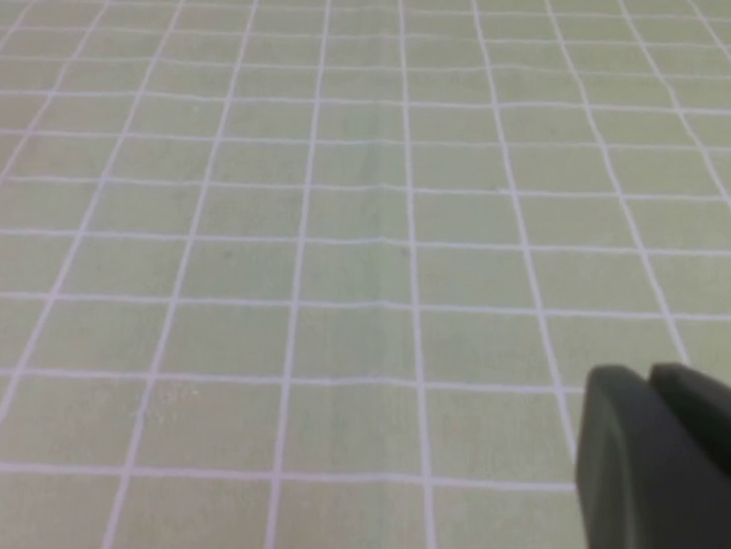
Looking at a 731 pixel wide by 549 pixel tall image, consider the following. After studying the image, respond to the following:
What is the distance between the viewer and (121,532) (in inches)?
10.02

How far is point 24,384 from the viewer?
11.76 inches

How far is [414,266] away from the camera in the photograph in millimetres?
352

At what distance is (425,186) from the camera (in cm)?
39.6

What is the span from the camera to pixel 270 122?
438 mm

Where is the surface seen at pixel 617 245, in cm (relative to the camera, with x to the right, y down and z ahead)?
(11.2, -1.3, 36.5)

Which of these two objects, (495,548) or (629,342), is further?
(629,342)

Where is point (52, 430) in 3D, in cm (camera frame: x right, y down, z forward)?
(-11.1, 5.5, 28.3)

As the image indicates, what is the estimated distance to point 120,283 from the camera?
34.0 cm

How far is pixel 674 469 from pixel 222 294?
10.80 inches

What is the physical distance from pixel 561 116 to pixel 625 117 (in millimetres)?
34

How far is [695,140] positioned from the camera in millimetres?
429

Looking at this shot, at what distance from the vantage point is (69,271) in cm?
34.5

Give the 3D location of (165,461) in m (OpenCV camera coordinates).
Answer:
(-0.068, 0.064, 0.274)

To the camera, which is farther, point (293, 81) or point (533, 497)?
point (293, 81)

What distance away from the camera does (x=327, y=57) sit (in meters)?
0.49

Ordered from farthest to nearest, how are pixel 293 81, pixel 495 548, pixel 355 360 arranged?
pixel 293 81 > pixel 355 360 > pixel 495 548

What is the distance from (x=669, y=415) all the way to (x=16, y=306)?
0.29 metres

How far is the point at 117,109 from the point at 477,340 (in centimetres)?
25.0

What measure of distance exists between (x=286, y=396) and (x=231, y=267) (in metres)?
0.08

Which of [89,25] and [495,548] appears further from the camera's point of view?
[89,25]

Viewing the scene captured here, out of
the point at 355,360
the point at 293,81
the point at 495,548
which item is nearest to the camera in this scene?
the point at 495,548

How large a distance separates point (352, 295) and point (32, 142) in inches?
7.96
